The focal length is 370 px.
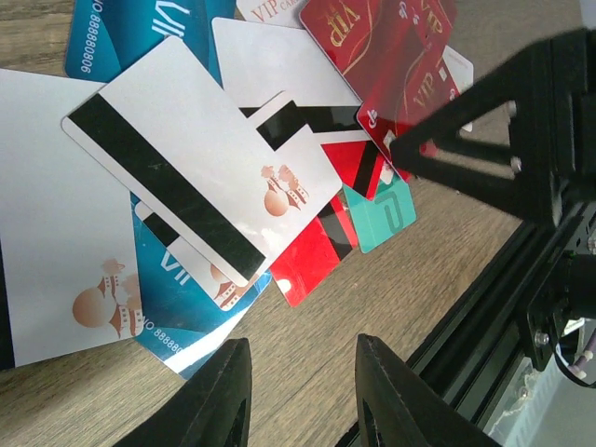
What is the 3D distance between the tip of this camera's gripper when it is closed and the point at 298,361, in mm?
78

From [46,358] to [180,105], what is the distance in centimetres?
9.5

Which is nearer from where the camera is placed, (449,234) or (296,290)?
(296,290)

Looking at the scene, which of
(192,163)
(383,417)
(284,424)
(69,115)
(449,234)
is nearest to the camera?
(383,417)

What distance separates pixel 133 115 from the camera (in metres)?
0.13

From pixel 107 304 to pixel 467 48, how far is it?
0.29 metres

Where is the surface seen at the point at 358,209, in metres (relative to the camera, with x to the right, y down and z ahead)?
(0.030, -0.009, 0.194)

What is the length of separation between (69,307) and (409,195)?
18.3cm

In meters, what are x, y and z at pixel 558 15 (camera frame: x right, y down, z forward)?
(0.287, -0.237, 0.405)

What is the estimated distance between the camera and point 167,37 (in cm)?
13.3

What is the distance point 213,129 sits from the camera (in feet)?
0.47

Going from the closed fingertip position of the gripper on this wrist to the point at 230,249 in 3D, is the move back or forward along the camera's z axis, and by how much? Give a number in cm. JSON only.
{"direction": "forward", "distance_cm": 5.2}

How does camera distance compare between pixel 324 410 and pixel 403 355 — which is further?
pixel 403 355

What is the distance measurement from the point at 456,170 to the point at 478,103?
3.1 centimetres

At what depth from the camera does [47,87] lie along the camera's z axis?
0.11m

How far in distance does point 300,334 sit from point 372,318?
5.0 centimetres

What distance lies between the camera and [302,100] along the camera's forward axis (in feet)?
0.56

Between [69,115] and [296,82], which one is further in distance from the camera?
[296,82]

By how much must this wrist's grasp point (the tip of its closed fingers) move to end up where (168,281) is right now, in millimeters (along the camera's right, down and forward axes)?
(-49, -15, 37)

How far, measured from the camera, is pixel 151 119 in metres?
0.13

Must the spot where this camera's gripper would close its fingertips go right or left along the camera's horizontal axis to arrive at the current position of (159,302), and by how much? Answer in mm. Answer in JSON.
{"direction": "left", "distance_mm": 51}

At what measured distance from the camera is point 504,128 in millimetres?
311

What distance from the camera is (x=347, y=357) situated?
0.620ft

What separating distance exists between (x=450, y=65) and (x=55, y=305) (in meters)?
0.27

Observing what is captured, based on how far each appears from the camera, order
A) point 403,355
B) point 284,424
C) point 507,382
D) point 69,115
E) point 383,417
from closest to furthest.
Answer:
point 383,417
point 69,115
point 284,424
point 403,355
point 507,382

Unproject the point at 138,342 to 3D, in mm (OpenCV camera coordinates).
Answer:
(-57, 40, 125)

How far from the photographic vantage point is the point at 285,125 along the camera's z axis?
0.543 feet
